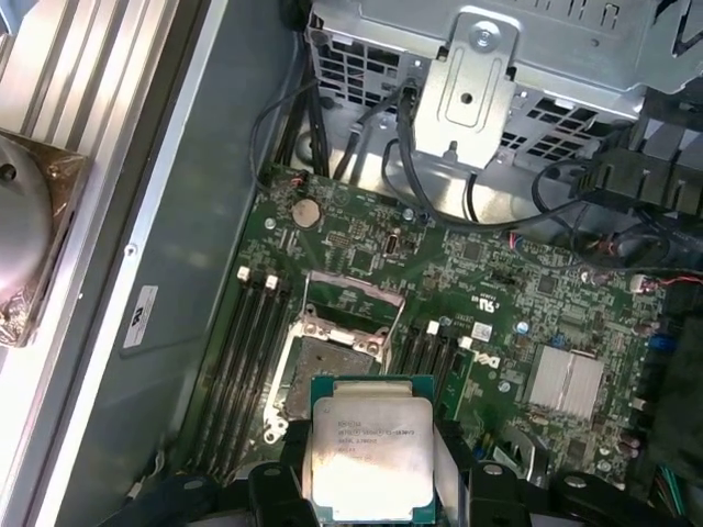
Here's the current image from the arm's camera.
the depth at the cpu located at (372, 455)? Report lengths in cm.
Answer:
Roughly 15.0 cm from the viewpoint.
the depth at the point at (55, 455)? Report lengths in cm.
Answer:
Roughly 16.3 cm from the viewpoint.
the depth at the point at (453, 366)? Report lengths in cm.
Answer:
Roughly 29.5 cm from the viewpoint.
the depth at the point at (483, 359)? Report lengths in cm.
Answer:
Roughly 31.0 cm from the viewpoint.
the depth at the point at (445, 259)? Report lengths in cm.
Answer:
Roughly 31.5 cm from the viewpoint.
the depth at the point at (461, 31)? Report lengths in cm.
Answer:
Roughly 24.0 cm from the viewpoint.
